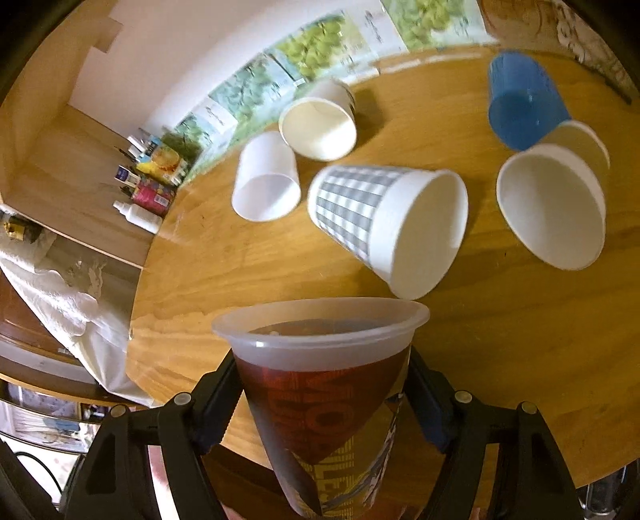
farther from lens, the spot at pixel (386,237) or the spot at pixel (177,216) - The spot at pixel (177,216)
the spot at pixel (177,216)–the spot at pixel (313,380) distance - 490 mm
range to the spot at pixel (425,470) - 110 mm
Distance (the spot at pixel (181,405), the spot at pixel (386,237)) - 102 mm
